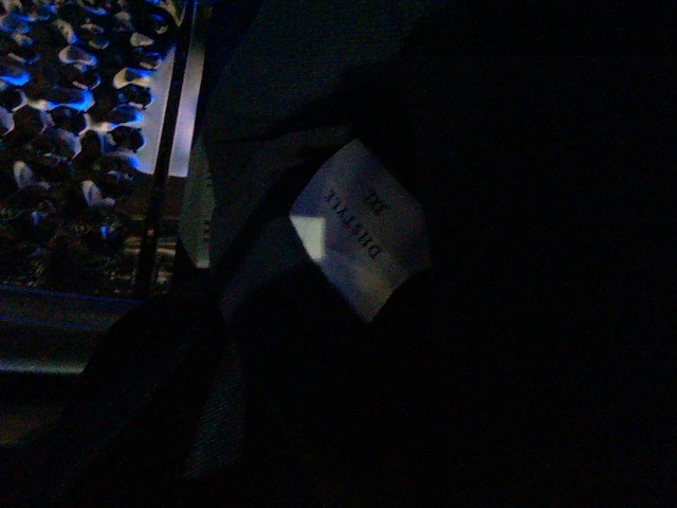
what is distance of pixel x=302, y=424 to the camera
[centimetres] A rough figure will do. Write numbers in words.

seven centimetres

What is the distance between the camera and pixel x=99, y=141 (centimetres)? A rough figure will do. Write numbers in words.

twenty-seven centimetres

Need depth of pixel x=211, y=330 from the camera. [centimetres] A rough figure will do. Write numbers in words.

nine centimetres

